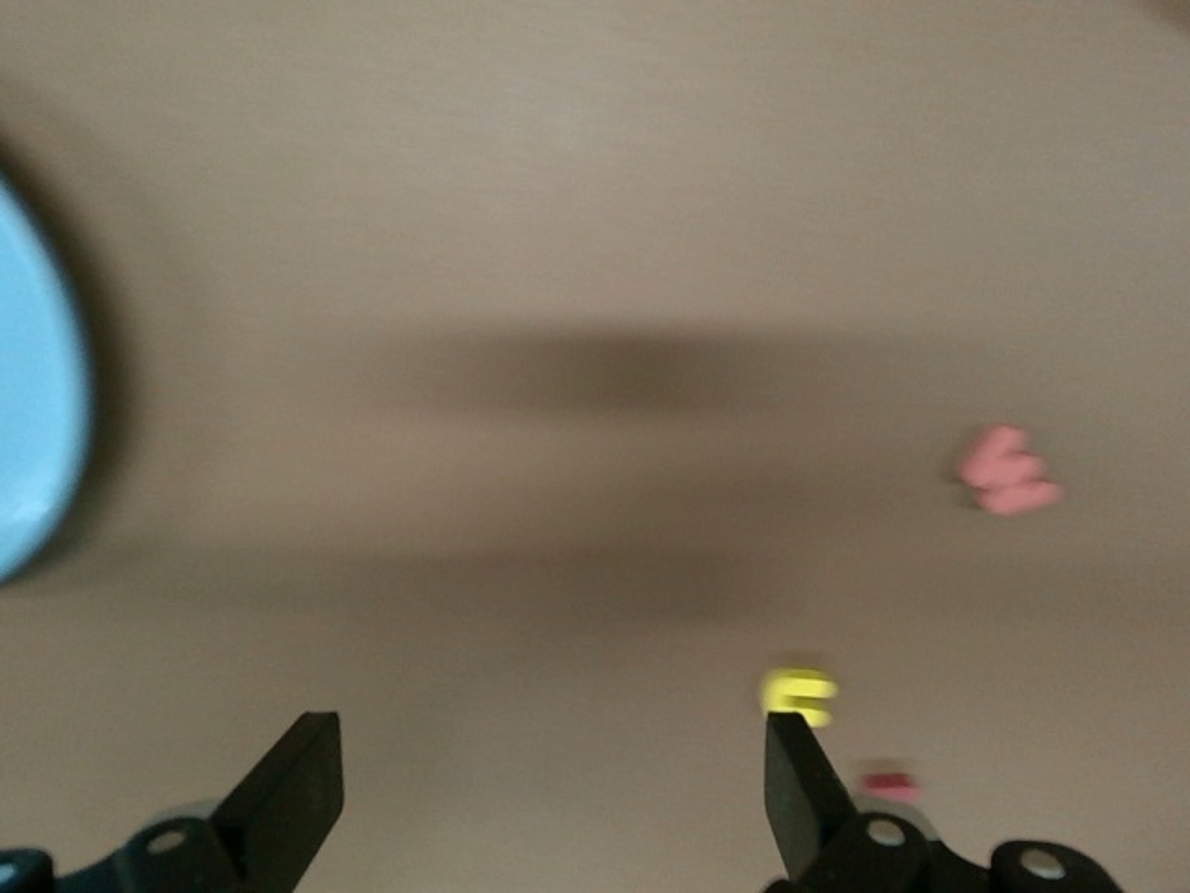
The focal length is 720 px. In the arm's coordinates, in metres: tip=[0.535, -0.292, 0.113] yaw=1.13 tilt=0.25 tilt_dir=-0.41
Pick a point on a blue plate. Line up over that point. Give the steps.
Blue plate: at (43, 354)
Going straight down, the gripper lands at: (570, 513)
Error right in the image: about -0.177 m
Error up in the image: about 0.068 m
Image right, in the arm's axes = (cos(yaw), sin(yaw)) = (cos(1.13), sin(1.13)) = (0.427, 0.904)
Image up, in the arm's axes = (-sin(yaw), cos(yaw)) = (-0.904, 0.427)
Move = error right * image right + error up * image up = -0.177 * (0.427, 0.904) + 0.068 * (-0.904, 0.427) = (-0.137, -0.131) m
Target = tip + move = (0.535, -0.292) + (-0.137, -0.131) = (0.398, -0.423) m
Length of the move = sqrt((-0.137)^2 + (-0.131)^2) = 0.190 m
Lined up to begin with (within 0.02 m)? 0.190 >= 0.02, so no
